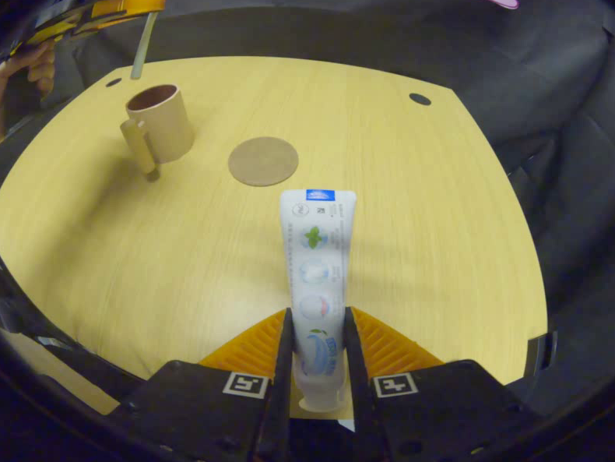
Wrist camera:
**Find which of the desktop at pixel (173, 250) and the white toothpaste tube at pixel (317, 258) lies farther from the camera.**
The desktop is farther.

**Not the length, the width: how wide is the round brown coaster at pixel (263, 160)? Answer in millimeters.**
My estimate is 96 mm.

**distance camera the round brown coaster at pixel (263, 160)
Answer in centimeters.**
The depth is 32.0 cm.

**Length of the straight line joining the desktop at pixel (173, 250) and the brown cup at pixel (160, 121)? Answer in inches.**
I get 7.0 in.

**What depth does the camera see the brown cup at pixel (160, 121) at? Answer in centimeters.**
Somewhere near 24.7 cm.

